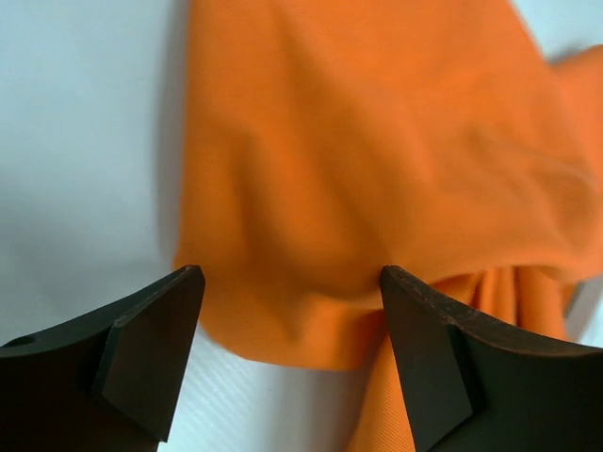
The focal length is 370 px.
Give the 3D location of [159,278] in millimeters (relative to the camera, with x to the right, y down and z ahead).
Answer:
(-64, 21, 163)

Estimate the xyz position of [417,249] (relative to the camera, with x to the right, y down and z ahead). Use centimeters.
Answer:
(5.4, 0.8, 17.5)

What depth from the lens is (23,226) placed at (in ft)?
0.450

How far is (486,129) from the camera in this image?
0.774 ft

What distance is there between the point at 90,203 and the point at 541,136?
0.280 m

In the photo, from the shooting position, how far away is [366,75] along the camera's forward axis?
0.199 meters

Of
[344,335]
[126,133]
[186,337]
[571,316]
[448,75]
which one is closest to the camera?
[186,337]

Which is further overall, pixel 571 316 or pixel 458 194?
pixel 571 316

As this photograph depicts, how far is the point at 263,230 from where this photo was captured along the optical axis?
16.9 cm

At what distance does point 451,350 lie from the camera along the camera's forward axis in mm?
80

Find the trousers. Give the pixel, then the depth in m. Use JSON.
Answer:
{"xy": [377, 141], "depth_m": 0.177}

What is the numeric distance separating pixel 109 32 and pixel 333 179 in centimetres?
11.2

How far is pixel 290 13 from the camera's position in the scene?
0.175m

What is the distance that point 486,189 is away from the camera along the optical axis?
0.202 m

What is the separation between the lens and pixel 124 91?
0.152 metres

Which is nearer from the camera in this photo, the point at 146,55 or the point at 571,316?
the point at 146,55

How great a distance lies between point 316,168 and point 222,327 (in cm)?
8.8

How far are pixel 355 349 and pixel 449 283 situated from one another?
0.069 metres
